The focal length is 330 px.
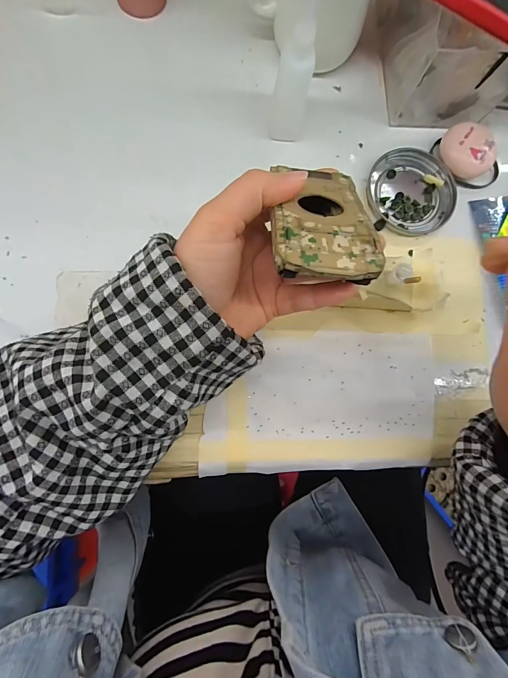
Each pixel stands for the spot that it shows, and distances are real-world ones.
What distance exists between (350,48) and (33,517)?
0.435 meters

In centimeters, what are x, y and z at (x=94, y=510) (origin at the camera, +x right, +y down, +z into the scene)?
(-9.5, 10.1, 19.3)

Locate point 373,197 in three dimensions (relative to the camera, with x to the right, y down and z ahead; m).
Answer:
(0.106, -0.125, 0.289)

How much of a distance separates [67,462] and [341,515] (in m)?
0.362

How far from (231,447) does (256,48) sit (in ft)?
1.171

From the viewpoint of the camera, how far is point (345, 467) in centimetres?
25.4

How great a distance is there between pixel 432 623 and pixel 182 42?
19.81 inches

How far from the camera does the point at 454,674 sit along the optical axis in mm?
172

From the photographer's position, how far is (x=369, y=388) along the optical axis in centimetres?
26.6

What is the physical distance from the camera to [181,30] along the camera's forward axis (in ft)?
1.004

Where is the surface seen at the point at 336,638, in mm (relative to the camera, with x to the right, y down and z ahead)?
(52, 188, 205)

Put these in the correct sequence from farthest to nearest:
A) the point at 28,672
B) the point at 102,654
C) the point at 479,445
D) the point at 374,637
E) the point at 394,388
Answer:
the point at 394,388 → the point at 479,445 → the point at 374,637 → the point at 102,654 → the point at 28,672

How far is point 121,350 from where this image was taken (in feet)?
0.500

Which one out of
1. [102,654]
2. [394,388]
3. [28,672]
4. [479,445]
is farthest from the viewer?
[394,388]

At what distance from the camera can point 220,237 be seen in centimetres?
15.3

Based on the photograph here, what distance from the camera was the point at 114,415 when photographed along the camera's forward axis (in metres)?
0.156

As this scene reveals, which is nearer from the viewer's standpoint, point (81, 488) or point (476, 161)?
point (81, 488)

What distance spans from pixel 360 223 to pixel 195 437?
7.18 inches

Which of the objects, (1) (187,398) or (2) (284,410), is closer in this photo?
(1) (187,398)

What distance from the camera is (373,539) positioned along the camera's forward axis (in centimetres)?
40.5

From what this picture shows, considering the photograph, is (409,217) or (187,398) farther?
(409,217)

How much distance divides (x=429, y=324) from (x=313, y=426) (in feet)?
0.424

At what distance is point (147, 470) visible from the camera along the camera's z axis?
0.207 meters
